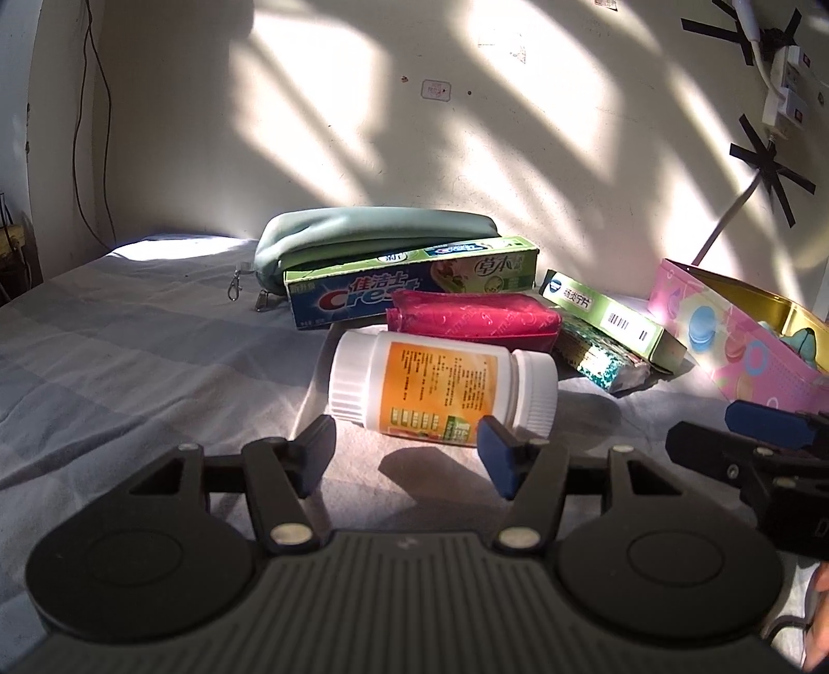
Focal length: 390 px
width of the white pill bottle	1.9 inches
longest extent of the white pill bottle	4.1 inches
